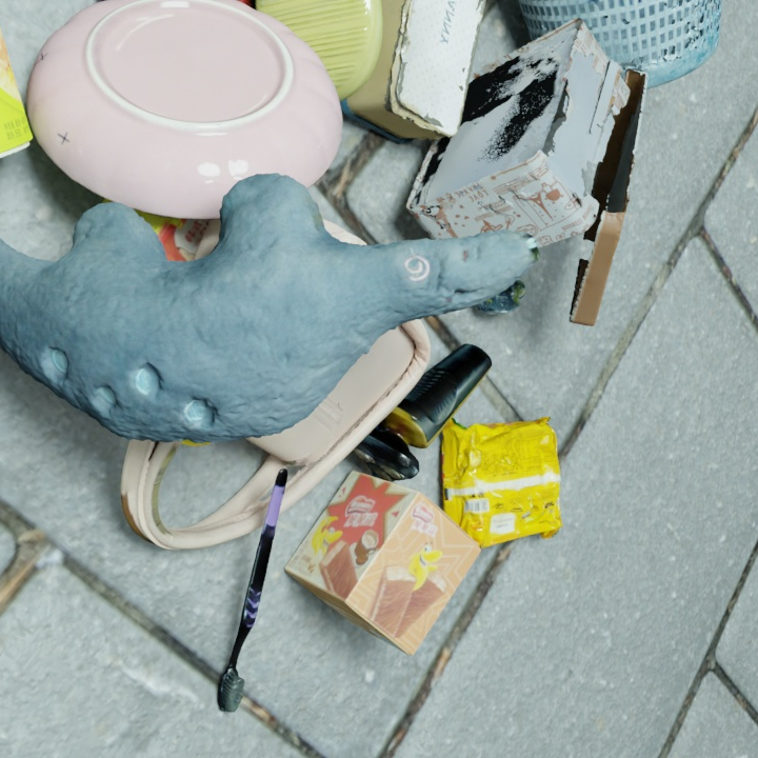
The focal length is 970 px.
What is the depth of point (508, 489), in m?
0.806
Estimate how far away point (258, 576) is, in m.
0.658
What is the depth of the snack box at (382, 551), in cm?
71.3
